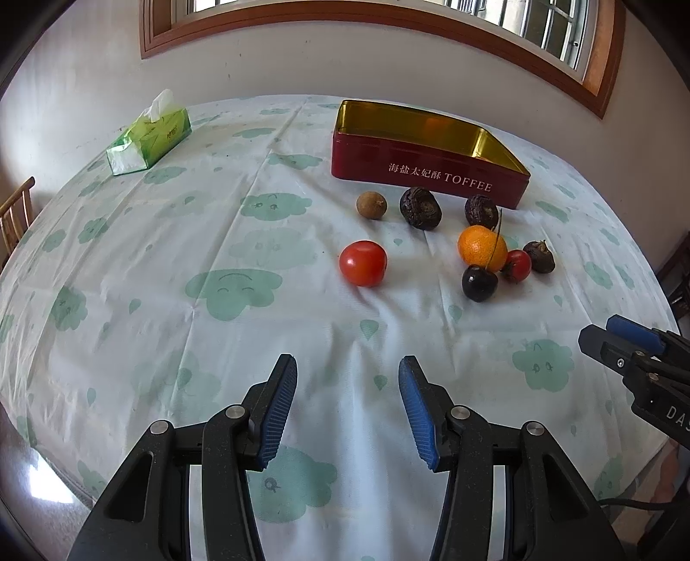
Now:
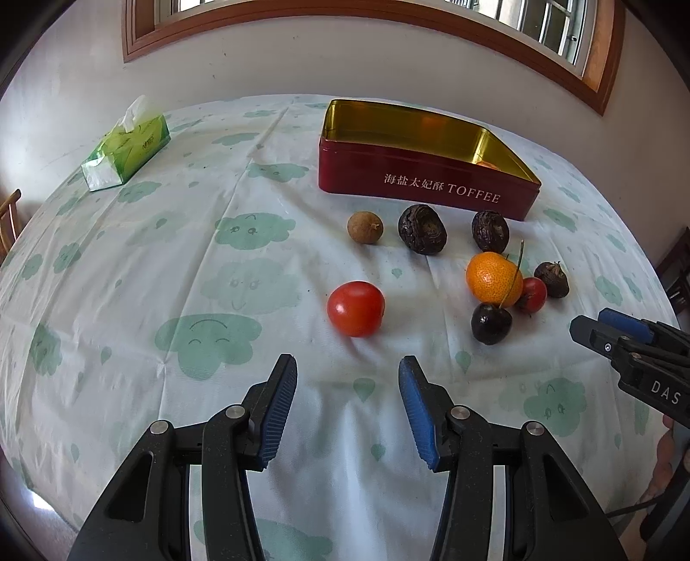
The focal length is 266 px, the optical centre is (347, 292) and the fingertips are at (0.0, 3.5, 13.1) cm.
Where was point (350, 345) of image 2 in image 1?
[357, 293]
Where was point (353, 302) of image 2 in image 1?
[361, 256]
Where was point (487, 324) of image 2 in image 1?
[475, 282]
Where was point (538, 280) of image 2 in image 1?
[523, 253]
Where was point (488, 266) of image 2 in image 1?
[475, 235]
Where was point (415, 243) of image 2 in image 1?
[414, 218]
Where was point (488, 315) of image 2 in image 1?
[475, 274]
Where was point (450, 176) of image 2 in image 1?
[446, 166]
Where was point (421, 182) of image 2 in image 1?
[420, 171]
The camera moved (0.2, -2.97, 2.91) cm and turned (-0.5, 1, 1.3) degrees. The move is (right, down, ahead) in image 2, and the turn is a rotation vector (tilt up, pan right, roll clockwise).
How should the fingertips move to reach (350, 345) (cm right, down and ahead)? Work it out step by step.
Match in image 1: (357, 293)
Lens distortion: small
Without the rotation = (357, 293) rotated by (0.5, -1, -1.3) degrees = (352, 291)
Parallax in y = 291 - 345 = -54 px
Pixels from centre = 291 - 292 = -1 px
Depth = (focal length × move down - pixels from centre × move ahead) / parallax = (266 × (-2.97) - (-1) × 2.91) / (-54) = (-790.02 - (-2.91)) / (-54) = -787.11 / (-54) = 14.6 cm
Right of the camera = (x - centre x) × depth / focal length = (350 - 347) × 14.6 / 266 = 0.2 cm
Down from the camera = (y - centre y) × depth / focal length = (345 - 292) × 14.6 / 266 = 2.9 cm
From the fingertips = (right, down, depth) - fingertips = (0.2, 2.9, 14.6) - (0.0, 3.5, 13.1) = (0.2, -0.6, 1.5) cm
Between the fingers? no
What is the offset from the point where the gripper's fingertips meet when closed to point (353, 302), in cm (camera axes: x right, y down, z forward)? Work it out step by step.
Match in image 1: (361, 256)
Lens distortion: small
Without the rotation = (361, 256) rotated by (0.5, -1, -1.3) degrees = (356, 253)
Parallax in y = 253 - 302 = -49 px
Pixels from centre = 253 - 292 = -39 px
Depth = (focal length × move down - pixels from centre × move ahead) / parallax = (266 × (-2.97) - (-39) × 2.91) / (-49) = (-790.02 - (-113.49)) / (-49) = -676.53 / (-49) = 13.8 cm
Right of the camera = (x - centre x) × depth / focal length = (353 - 347) × 13.8 / 266 = 0.3 cm
Down from the camera = (y - centre y) × depth / focal length = (302 - 292) × 13.8 / 266 = 0.5 cm
From the fingertips = (right, down, depth) - fingertips = (0.3, 0.5, 13.8) - (0.0, 3.5, 13.1) = (0.3, -3.0, 0.7) cm
Between the fingers? no
